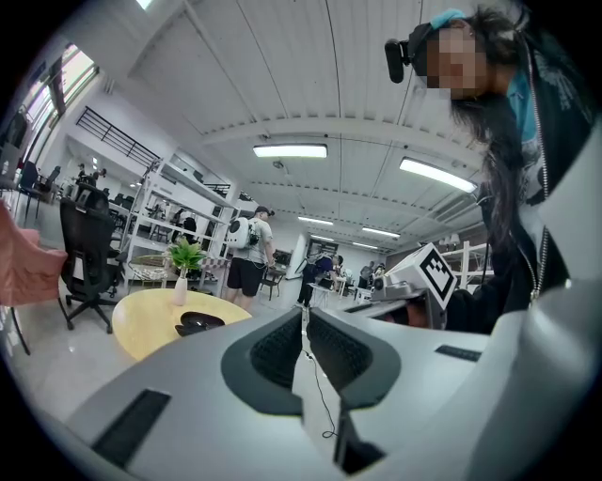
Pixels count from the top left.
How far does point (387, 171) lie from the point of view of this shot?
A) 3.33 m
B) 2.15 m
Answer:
B
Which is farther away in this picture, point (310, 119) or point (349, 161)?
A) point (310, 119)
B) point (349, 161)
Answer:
B
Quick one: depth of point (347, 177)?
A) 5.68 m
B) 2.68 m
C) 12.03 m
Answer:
B
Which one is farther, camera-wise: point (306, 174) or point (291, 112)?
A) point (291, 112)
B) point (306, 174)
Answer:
B
